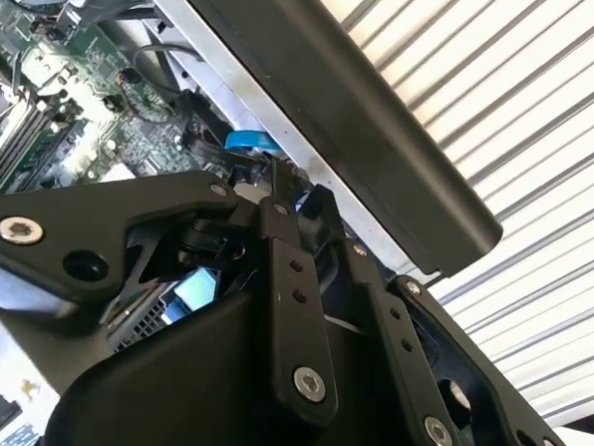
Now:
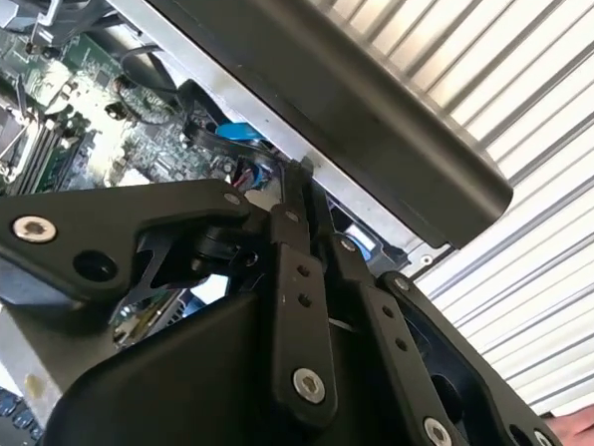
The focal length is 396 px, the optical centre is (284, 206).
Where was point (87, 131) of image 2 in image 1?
[78, 118]
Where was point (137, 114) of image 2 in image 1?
[135, 109]
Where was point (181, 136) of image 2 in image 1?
[177, 137]
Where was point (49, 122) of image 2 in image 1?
[41, 103]
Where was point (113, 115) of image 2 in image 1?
[110, 106]
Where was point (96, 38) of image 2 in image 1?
[105, 29]
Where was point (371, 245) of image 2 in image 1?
hidden
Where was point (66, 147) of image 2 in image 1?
[55, 131]
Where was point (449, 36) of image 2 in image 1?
[448, 82]
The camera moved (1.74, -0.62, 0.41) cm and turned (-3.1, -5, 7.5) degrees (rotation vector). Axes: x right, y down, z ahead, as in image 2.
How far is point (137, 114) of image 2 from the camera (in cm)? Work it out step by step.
In image 1: (135, 109)
Lens distortion: small
Corrected for the turn = (135, 109) rotated by (3.1, 5, -7.5) degrees = (159, 107)
Shift in x = 159 − 137 = 22 px
Pixels from centre = 159 − 284 = -125 px
Depth = (focal length × move right − pixels from centre × move ahead) / shift = (396 × 1.74 − (-125) × 0.41) / 22 = (689.04 − (-51.25)) / 22 = 740.29 / 22 = 33.6 cm
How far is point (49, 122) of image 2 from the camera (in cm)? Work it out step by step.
In image 1: (41, 103)
Lens distortion: small
Corrected for the turn = (41, 103) rotated by (3.1, 5, -7.5) degrees = (71, 115)
Shift in x = 71 − 49 = 22 px
Pixels from centre = 71 − 284 = -213 px
Depth = (focal length × move right − pixels from centre × move ahead) / shift = (396 × 1.74 − (-213) × 0.41) / 22 = (689.04 − (-87.33)) / 22 = 776.37 / 22 = 35.3 cm
